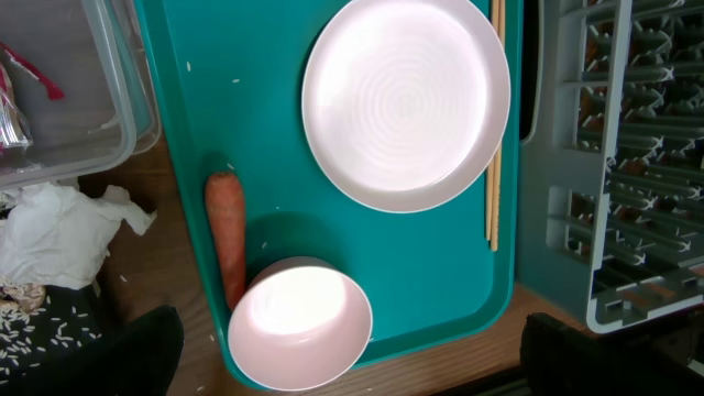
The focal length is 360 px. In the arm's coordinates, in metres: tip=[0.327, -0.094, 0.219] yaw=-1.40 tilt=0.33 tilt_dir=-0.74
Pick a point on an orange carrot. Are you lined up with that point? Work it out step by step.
Orange carrot: pixel (223, 187)
Spot straight below the gripper: (283, 173)
Offset right in the image ≈ -0.046 m
Offset up in the image ≈ -0.004 m
Image right, in the arm's axes = (cos(yaw), sin(yaw)) = (cos(-1.40), sin(-1.40)) = (0.170, -0.985)
Image up, in the arm's axes = (-sin(yaw), cos(yaw)) = (0.985, 0.170)
Move = offset right × image right + offset up × image up = -0.046 × (0.170, -0.985) + (-0.004) × (0.985, 0.170) = (-0.012, 0.045) m
Goal = tip + move = (0.327, -0.094) + (-0.012, 0.045) = (0.315, -0.049) m
Length of the move = √((-0.012)² + 0.045²) = 0.047 m
Lined up (within 0.02 m)? 0.047 ≥ 0.02, so no
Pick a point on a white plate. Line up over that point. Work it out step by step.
White plate: pixel (407, 84)
Spot straight below the gripper: (283, 173)
Offset right in the image ≈ 0.107 m
Offset up in the image ≈ 0.075 m
Image right, in the arm's axes = (cos(yaw), sin(yaw)) = (cos(-1.40), sin(-1.40)) = (0.170, -0.985)
Image up, in the arm's axes = (-sin(yaw), cos(yaw)) = (0.985, 0.170)
Move = offset right × image right + offset up × image up = 0.107 × (0.170, -0.985) + 0.075 × (0.985, 0.170) = (0.092, -0.093) m
Goal = tip + move = (0.327, -0.094) + (0.092, -0.093) = (0.419, -0.187) m
Length of the move = √(0.092² + (-0.093)²) = 0.131 m
Lined up already (within 0.02 m)? 0.131 ≥ 0.02, so no
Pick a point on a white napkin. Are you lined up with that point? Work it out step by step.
White napkin: pixel (59, 227)
Spot straight below the gripper: (283, 173)
Offset right in the image ≈ -0.141 m
Offset up in the image ≈ -0.017 m
Image right, in the arm's axes = (cos(yaw), sin(yaw)) = (cos(-1.40), sin(-1.40)) = (0.170, -0.985)
Image up, in the arm's axes = (-sin(yaw), cos(yaw)) = (0.985, 0.170)
Move = offset right × image right + offset up × image up = -0.141 × (0.170, -0.985) + (-0.017) × (0.985, 0.170) = (-0.041, 0.136) m
Goal = tip + move = (0.327, -0.094) + (-0.041, 0.136) = (0.286, 0.042) m
Length of the move = √((-0.041)² + 0.136²) = 0.142 m
Lined up (within 0.02 m)? 0.142 ≥ 0.02, so no
